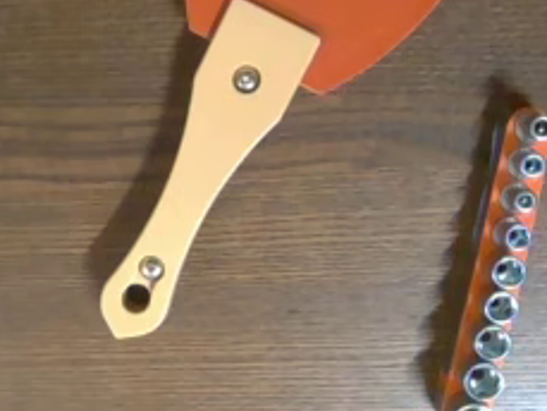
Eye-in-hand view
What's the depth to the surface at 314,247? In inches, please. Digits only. 11.7
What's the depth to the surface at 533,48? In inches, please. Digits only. 11.5
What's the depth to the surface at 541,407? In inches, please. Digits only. 12.2
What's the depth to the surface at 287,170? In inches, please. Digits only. 11.6
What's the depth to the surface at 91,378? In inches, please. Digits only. 11.9
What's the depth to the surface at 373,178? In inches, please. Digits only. 11.6
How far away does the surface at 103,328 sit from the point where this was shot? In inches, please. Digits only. 11.8
